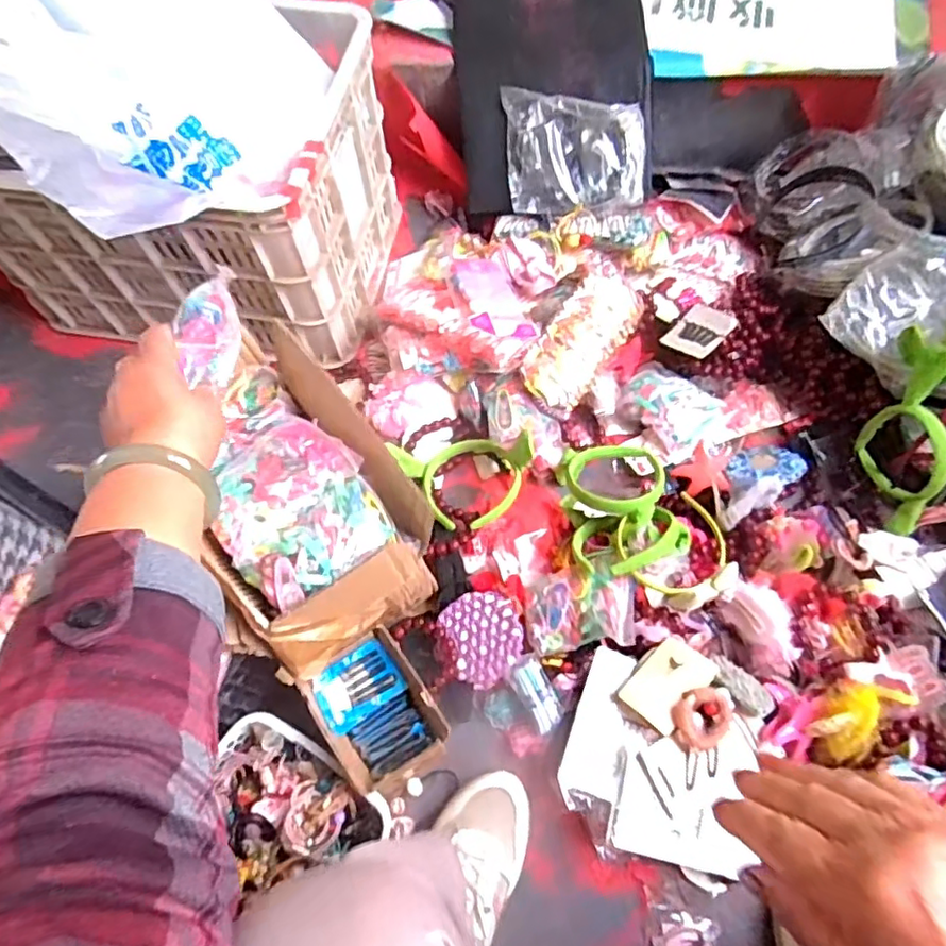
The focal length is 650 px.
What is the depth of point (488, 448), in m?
0.750
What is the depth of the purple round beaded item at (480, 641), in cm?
71.6
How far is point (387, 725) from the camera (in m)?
0.622
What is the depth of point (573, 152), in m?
0.902
